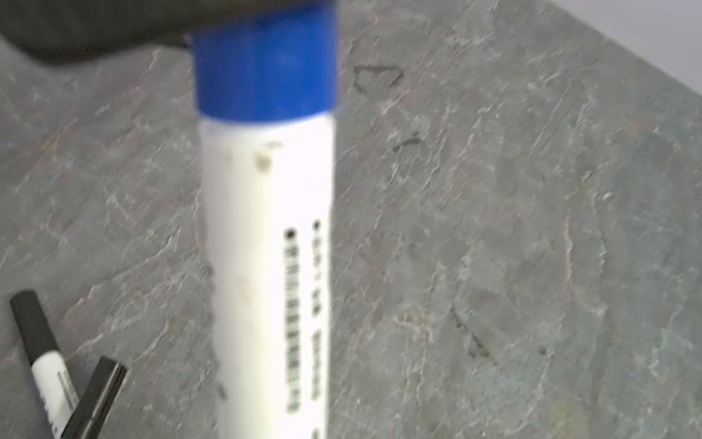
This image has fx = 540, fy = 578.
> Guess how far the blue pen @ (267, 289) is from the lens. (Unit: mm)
Approximately 53 mm.
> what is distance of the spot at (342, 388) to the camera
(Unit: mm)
Approximately 283 mm.
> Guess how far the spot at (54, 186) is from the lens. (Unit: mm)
Approximately 295 mm.
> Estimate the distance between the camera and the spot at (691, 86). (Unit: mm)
Approximately 554 mm.
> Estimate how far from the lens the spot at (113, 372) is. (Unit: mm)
Approximately 225 mm.
